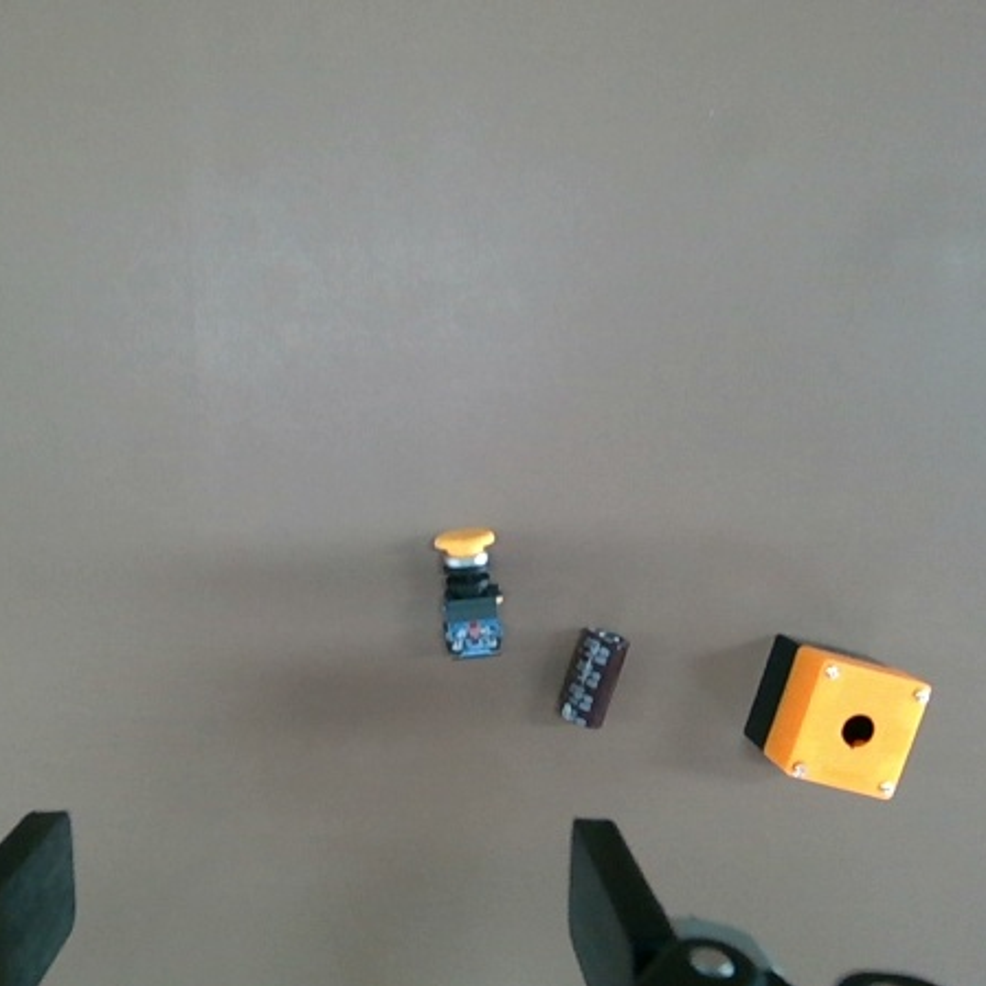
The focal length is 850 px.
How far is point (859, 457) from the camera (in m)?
0.558
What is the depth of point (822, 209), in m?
0.534
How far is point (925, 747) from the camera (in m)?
0.589
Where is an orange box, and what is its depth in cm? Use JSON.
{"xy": [839, 719], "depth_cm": 52.0}
